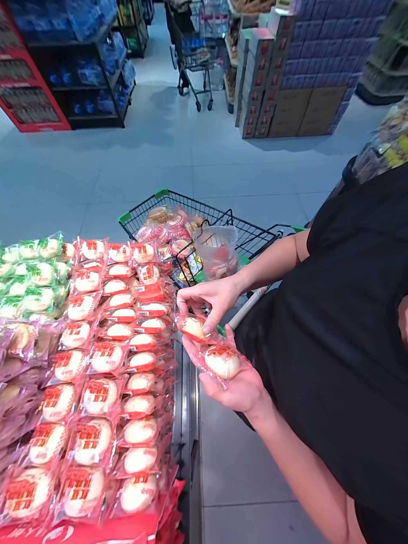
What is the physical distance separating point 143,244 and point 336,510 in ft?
1.983

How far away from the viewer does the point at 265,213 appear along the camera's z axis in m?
2.151

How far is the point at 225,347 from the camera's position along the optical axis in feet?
1.067

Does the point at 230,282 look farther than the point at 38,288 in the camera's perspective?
No

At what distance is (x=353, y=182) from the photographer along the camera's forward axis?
3.805 ft

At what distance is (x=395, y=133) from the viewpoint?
0.937 m

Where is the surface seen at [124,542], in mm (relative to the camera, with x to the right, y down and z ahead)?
(-110, 374, 253)

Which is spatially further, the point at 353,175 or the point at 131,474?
the point at 353,175

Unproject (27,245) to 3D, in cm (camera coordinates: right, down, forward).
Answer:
(-52.2, -7.9, 54.1)

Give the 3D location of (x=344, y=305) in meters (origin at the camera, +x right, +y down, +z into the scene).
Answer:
(0.167, 0.039, 0.217)

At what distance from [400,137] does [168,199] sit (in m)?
1.242

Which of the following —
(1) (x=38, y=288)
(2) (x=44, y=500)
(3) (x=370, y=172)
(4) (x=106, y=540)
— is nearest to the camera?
(4) (x=106, y=540)

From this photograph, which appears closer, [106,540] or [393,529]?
[393,529]

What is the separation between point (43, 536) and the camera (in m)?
0.267

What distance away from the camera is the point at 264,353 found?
36.2 cm

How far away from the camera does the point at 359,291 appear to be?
0.679 ft

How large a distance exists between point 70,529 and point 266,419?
335 millimetres

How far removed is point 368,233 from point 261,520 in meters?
1.780

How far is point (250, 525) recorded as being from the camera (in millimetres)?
1078

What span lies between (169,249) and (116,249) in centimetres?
51.4

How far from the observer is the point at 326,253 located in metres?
0.266

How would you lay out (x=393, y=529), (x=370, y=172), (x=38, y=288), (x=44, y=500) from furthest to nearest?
1. (x=370, y=172)
2. (x=38, y=288)
3. (x=44, y=500)
4. (x=393, y=529)

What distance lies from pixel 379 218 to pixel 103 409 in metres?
0.525
